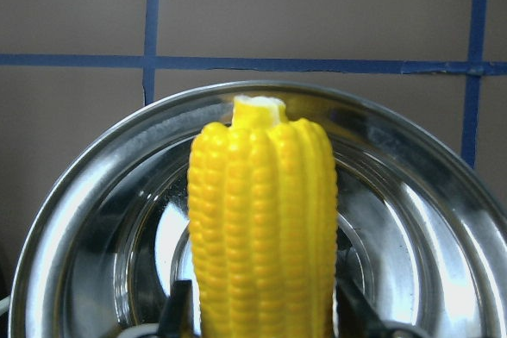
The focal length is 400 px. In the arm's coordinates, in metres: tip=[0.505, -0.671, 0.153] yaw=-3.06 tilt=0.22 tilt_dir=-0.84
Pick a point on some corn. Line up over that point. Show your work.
Corn: pixel (262, 176)
Spot straight below the gripper: (262, 300)
Error right in the picture ≈ 0.003 m
Error up in the picture ≈ 0.050 m
Picture right, in the arm's axes = (cos(yaw), sin(yaw)) = (cos(-3.06), sin(-3.06)) = (-0.997, -0.082)
Picture up, in the arm's axes = (-sin(yaw), cos(yaw)) = (0.082, -0.997)
Move = error right × picture right + error up × picture up = 0.003 × (-0.997, -0.082) + 0.050 × (0.082, -0.997) = (0.001, -0.050) m
New position = tip + move = (0.505, -0.671) + (0.001, -0.050) = (0.506, -0.721) m
Length of the move = √(0.001² + (-0.050)²) = 0.050 m
Lined up before the move (within 0.02 m)? 0.050 ≥ 0.02, so no
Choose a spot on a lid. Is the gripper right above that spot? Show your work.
Lid: pixel (423, 246)
Spot straight below the gripper: (262, 300)
Error right in the picture ≈ 0.079 m
Error up in the picture ≈ 0.013 m
Picture right, in the arm's axes = (cos(yaw), sin(yaw)) = (cos(-3.06), sin(-3.06)) = (-0.997, -0.082)
Picture up, in the arm's axes = (-sin(yaw), cos(yaw)) = (0.082, -0.997)
Move = error right × picture right + error up × picture up = 0.079 × (-0.997, -0.082) + 0.013 × (0.082, -0.997) = (-0.078, -0.019) m
New position = tip + move = (0.505, -0.671) + (-0.078, -0.019) = (0.427, -0.690) m
Length of the move = √((-0.078)² + (-0.019)²) = 0.080 m
Lined up (within 0.02 m)? 0.080 ≥ 0.02, so no
